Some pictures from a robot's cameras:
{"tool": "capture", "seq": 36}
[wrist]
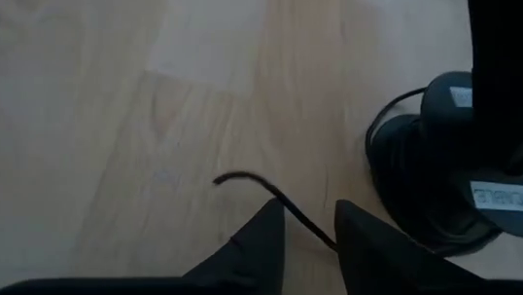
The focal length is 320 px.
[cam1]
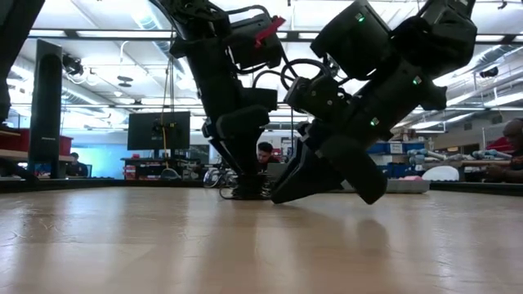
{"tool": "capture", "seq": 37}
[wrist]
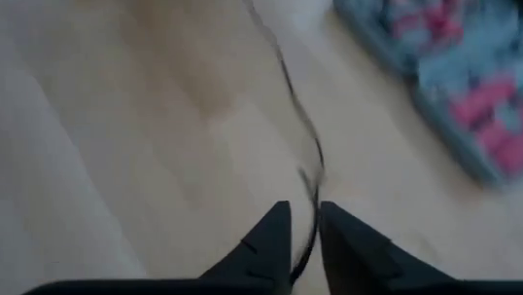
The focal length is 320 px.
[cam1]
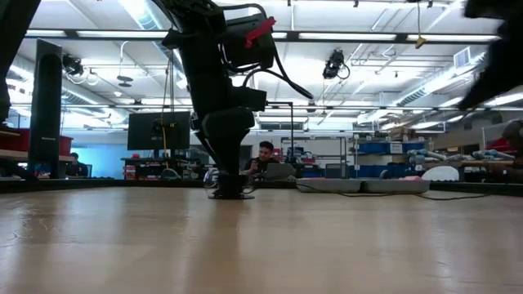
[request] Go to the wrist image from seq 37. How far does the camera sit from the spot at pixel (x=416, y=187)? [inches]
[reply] Approx. 9.8 inches.
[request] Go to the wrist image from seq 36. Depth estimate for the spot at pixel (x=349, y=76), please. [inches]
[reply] Approx. 6.1 inches.
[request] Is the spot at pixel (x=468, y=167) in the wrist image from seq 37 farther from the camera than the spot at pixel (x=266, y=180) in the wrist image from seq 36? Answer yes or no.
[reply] Yes.
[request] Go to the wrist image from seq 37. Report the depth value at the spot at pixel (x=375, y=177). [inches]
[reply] Approx. 9.7 inches.
